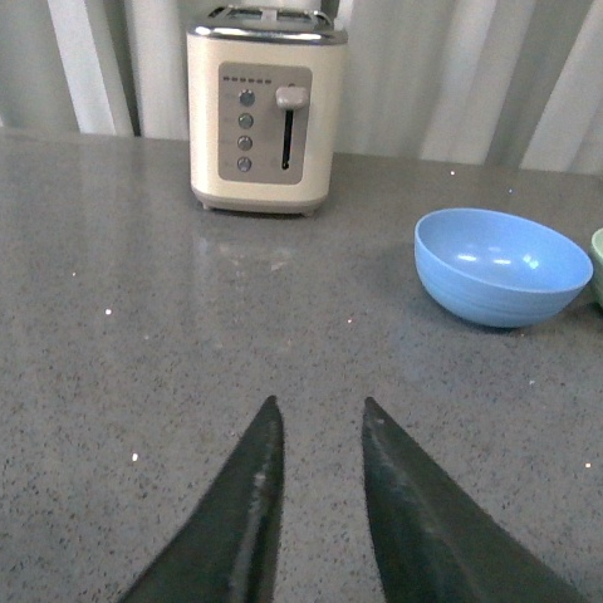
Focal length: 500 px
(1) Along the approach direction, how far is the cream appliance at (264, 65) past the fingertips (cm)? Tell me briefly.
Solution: The cream appliance: 41.8 centimetres.
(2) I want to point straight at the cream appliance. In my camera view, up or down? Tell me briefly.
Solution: Nudge it up.
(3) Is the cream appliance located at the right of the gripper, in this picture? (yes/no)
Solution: no
